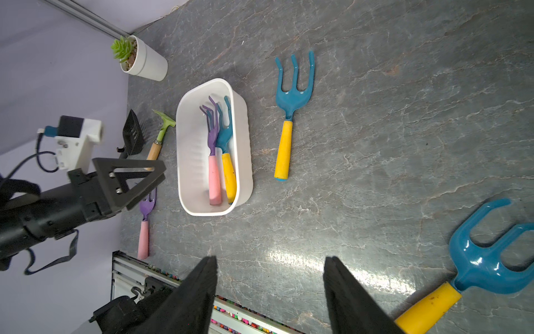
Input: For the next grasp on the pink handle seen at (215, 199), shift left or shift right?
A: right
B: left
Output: B
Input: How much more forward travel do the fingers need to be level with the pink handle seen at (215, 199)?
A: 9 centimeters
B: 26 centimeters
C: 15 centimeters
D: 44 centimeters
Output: B
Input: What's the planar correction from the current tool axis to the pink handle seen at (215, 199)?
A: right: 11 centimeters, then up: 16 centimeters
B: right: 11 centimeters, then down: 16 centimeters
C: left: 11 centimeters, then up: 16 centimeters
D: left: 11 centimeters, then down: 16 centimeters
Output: D
